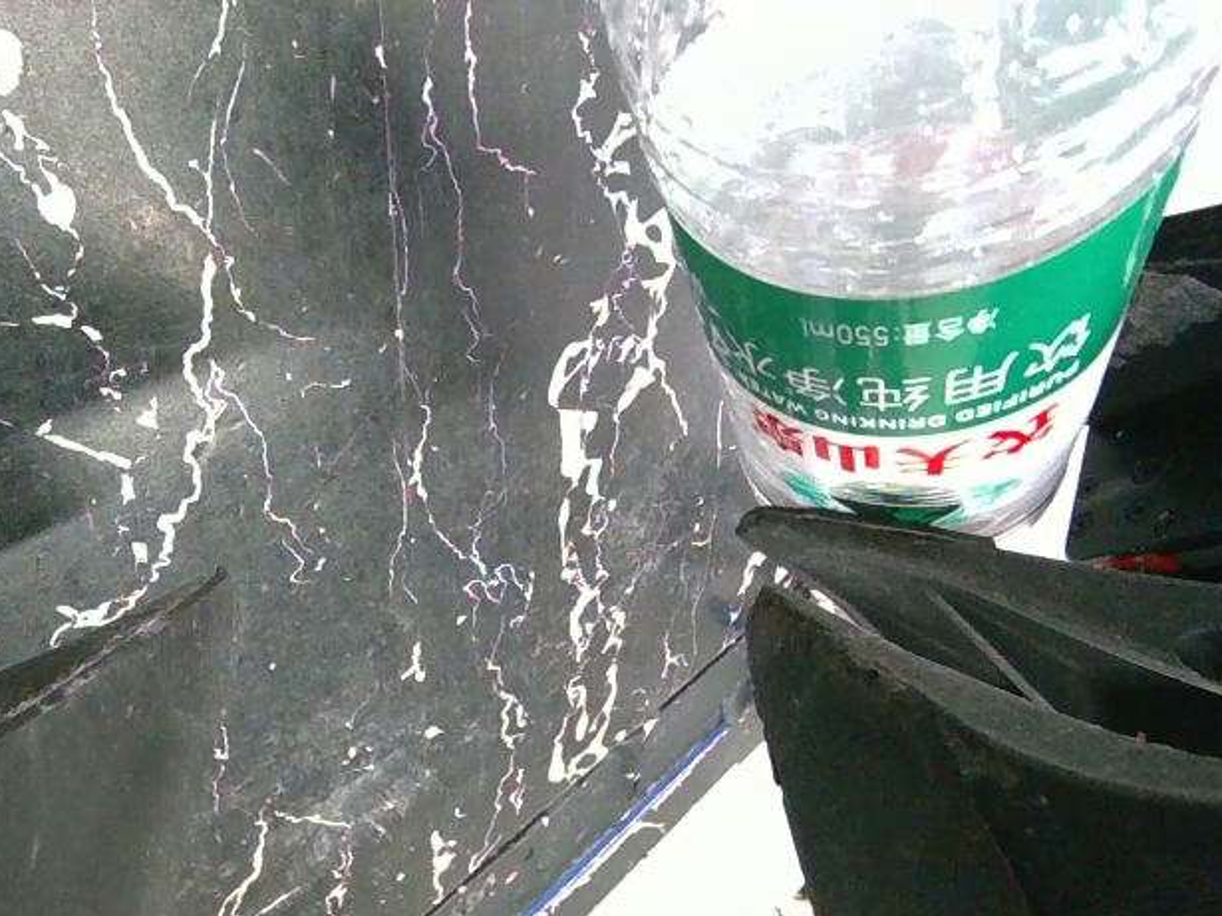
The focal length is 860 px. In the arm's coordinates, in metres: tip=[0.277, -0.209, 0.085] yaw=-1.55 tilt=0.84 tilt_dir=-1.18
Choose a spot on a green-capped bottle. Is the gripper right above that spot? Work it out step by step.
Green-capped bottle: pixel (915, 150)
Spot straight below the gripper: (272, 453)
Gap right in the picture ≈ 0.015 m
Gap up in the picture ≈ 0.079 m
Picture right, in the arm's axes = (cos(yaw), sin(yaw)) = (cos(-1.55), sin(-1.55)) = (0.021, -1.000)
Picture up, in the arm's axes = (-sin(yaw), cos(yaw)) = (1.000, 0.021)
Move = gap right · picture right + gap up · picture up = 0.015 · (0.021, -1.000) + 0.079 · (1.000, 0.021) = (0.079, -0.013) m
New position = tip + move = (0.277, -0.209) + (0.079, -0.013) = (0.356, -0.222) m
Distance to move = √(0.079² + (-0.013)²) = 0.080 m
Lined up (within 0.02 m)? 0.080 ≥ 0.02, so no
